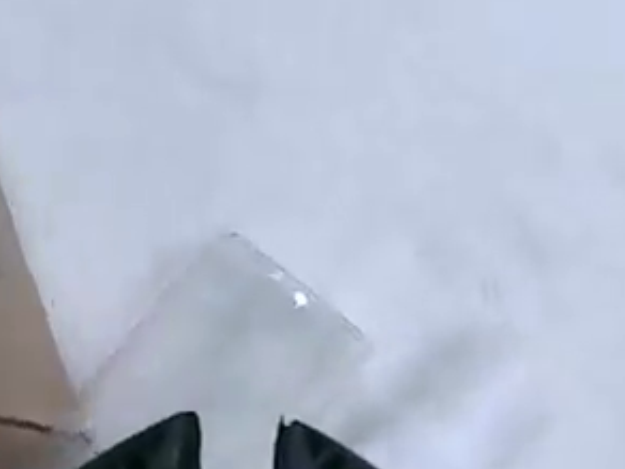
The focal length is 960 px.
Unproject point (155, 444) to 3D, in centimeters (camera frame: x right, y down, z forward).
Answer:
(-2.1, 2.8, 12.8)

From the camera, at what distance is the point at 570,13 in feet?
0.803

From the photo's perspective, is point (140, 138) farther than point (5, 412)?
Yes

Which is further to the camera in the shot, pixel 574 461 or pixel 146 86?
pixel 146 86

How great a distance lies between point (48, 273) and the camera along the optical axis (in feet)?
0.813

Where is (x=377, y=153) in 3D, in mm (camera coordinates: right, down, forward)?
(16, -20, 241)

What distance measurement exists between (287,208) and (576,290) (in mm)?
71

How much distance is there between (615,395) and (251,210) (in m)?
0.096

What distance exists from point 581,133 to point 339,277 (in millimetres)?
65

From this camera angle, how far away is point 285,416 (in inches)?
8.68

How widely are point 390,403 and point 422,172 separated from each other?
0.057 m

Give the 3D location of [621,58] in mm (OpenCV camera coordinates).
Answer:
(73, -41, 238)

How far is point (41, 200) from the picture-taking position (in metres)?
0.256

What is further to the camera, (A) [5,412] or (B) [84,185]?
(B) [84,185]

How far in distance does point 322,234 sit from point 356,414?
45 mm

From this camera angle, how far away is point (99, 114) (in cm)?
26.2

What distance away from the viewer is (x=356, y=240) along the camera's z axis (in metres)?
0.234

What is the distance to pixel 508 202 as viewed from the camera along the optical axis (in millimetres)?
230

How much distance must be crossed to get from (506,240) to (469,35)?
2.16 inches

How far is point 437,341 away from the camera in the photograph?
8.69 inches

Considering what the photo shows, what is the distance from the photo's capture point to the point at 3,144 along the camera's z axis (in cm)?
26.5
